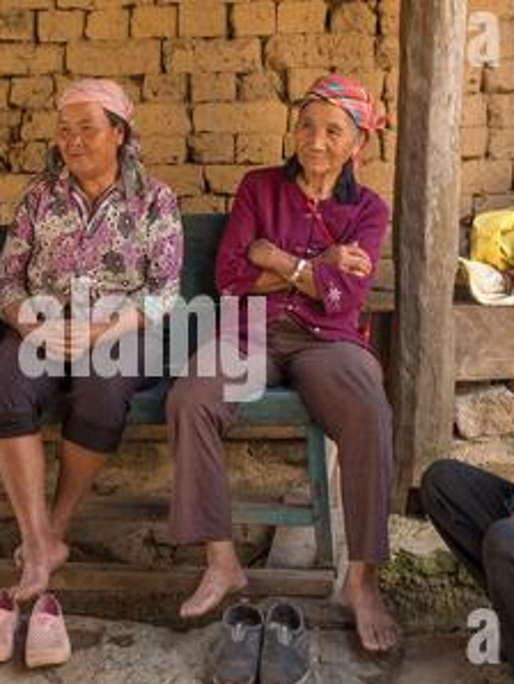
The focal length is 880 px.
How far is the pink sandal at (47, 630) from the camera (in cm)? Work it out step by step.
Edges: (43, 594), (49, 667)
Actual span ≈ 22.3 cm
Span in pixels = √((49 - 43)² + (667 - 594)²) = 73 px
Depth = focal length × actual span / span in pixels = 880 × 22.3 / 73 = 268.8 cm
